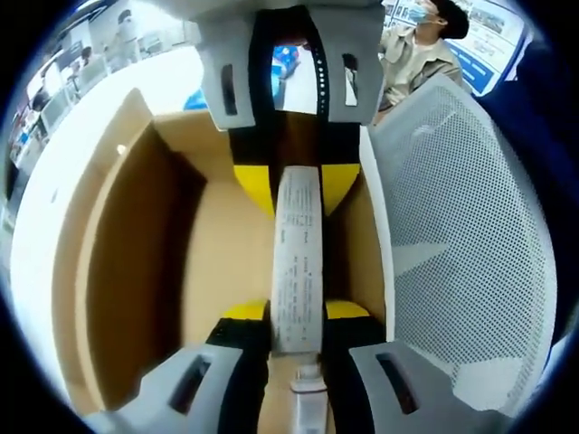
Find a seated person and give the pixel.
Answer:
[421, 59]

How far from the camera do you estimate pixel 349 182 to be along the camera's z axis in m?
0.10

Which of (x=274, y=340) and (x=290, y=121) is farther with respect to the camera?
(x=290, y=121)

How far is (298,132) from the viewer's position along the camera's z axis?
127mm

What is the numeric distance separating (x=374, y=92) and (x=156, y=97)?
1.375 feet

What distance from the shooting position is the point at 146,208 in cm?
11.2

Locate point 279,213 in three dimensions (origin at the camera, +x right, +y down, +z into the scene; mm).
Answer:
(-11, -1, 116)

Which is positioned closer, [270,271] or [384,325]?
[384,325]

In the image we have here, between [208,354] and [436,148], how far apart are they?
279mm

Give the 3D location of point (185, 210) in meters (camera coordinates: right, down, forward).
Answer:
(-0.108, -0.005, 0.162)

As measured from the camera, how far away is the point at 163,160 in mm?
128

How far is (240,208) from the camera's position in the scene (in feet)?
0.57

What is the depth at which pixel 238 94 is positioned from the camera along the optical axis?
75 mm

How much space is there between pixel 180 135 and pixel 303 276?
0.14m

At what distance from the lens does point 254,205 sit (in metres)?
0.18

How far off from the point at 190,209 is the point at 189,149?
2.29 inches

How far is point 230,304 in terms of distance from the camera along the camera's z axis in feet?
0.45

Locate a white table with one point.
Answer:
(36, 181)

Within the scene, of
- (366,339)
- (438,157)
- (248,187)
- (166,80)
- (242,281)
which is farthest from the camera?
(166,80)

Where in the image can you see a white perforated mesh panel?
(452, 235)

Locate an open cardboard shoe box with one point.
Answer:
[127,271]
